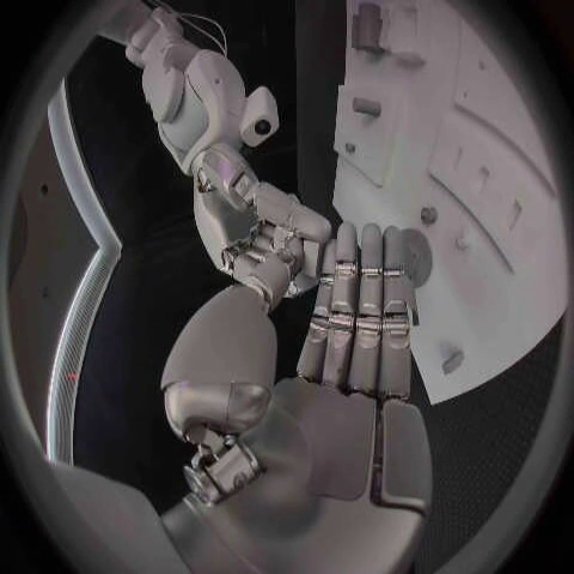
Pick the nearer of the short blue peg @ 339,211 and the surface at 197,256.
I can't spot any short blue peg.
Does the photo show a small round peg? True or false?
True
